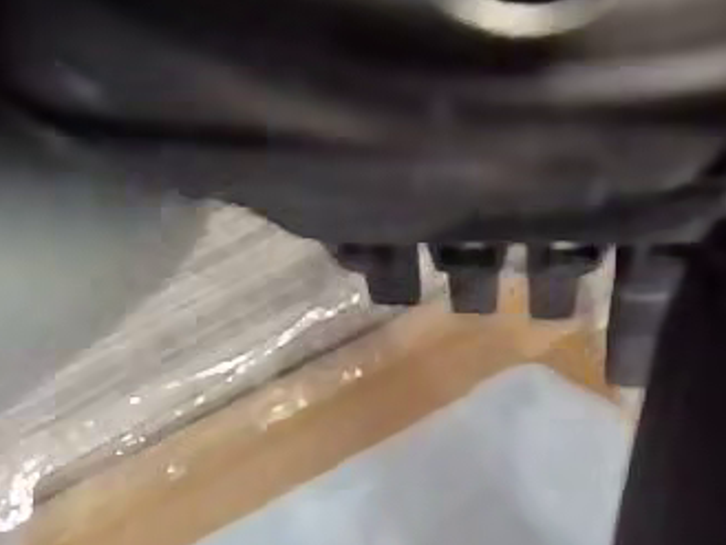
The camera depth at the point at x=363, y=197 is 0.068 m.
Measured from the camera, the point at x=142, y=385 is 0.740 m away.
Relative to the camera, the point at x=685, y=237 sits at a depth of 0.070 m.
Relative to the camera, the point at x=182, y=323 sits at a depth of 0.728 m.
